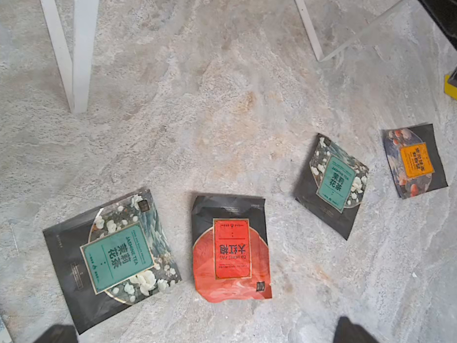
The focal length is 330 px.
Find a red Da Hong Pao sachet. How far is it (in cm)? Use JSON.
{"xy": [232, 248], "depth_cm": 29.9}
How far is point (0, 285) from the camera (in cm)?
23.9
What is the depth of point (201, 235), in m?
0.29
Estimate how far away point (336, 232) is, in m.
0.35
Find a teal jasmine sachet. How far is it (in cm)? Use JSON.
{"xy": [115, 258], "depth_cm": 26.4}
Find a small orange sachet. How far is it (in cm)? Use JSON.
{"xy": [414, 160], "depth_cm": 40.9}
